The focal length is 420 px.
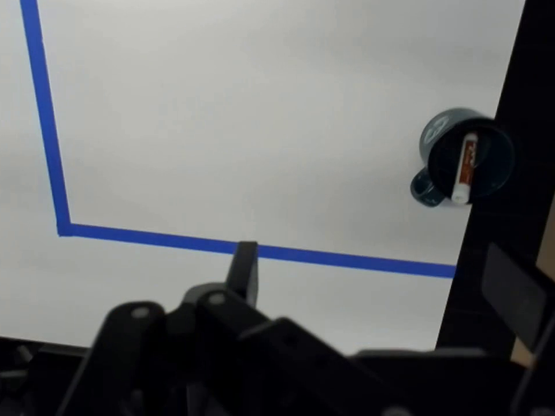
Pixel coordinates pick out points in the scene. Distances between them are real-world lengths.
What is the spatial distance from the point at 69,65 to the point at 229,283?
1.881 feet

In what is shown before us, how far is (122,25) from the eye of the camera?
0.556m

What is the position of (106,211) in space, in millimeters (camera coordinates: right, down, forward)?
(-266, 5, 671)

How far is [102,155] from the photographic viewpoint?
0.634 m

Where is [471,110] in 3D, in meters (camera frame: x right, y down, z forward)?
(0.244, -0.123, 0.527)

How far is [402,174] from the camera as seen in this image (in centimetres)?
58.2

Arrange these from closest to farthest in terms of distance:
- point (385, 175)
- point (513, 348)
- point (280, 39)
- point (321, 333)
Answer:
point (280, 39)
point (385, 175)
point (321, 333)
point (513, 348)

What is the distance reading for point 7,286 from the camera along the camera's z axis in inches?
29.88

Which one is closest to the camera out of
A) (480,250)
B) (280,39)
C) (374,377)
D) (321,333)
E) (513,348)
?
(374,377)

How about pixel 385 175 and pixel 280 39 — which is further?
pixel 385 175

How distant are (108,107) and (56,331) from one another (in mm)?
442

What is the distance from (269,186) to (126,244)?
25.7 centimetres

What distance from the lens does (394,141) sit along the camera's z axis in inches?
22.28

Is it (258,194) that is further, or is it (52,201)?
(52,201)

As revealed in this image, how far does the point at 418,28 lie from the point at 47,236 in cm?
63.6

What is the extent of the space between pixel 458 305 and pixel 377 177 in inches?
45.07

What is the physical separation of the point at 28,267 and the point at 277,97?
52.0 centimetres

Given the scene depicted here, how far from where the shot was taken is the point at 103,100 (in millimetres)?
600

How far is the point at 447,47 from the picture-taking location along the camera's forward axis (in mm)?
513

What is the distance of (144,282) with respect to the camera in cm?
71.3

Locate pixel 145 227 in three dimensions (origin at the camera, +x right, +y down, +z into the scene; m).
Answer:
(-0.206, 0.030, 0.672)

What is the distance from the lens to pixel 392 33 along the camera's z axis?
51.5 cm

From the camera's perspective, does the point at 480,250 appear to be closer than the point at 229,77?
No
